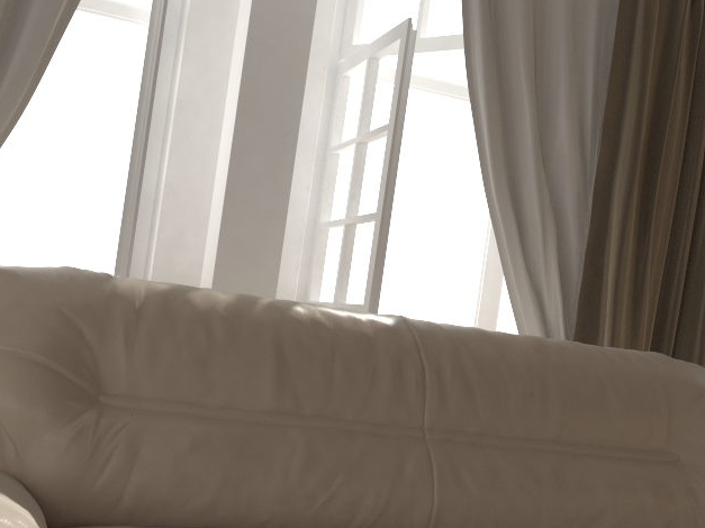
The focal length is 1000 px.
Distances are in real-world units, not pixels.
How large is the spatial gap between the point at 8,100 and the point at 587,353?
5.04 ft

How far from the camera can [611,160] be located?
9.80 ft

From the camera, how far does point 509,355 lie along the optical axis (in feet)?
7.19

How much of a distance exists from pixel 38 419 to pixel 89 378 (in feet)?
0.45

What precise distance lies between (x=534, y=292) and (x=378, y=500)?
125 centimetres

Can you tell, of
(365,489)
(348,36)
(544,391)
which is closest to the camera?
(365,489)

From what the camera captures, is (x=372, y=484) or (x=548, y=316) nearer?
(x=372, y=484)

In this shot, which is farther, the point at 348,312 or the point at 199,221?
the point at 199,221

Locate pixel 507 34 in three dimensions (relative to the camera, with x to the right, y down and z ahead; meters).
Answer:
(0.46, -0.68, 2.98)

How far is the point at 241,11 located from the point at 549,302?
1335mm

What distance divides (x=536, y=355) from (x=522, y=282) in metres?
0.76

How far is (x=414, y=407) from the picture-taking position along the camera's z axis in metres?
2.02

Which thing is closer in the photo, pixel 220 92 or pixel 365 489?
pixel 365 489

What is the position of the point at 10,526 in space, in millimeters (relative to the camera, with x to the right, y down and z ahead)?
(-448, 344, 1305)

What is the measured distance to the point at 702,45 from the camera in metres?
3.11

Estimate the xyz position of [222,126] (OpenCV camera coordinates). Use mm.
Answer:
(-438, -462, 3414)

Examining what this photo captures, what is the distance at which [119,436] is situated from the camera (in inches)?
68.9

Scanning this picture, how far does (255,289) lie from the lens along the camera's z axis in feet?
10.1

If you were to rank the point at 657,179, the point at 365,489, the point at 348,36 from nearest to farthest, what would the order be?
1. the point at 365,489
2. the point at 657,179
3. the point at 348,36

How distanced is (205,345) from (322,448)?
30cm

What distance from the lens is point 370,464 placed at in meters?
1.90

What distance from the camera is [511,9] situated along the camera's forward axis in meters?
2.96

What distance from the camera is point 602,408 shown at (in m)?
2.18
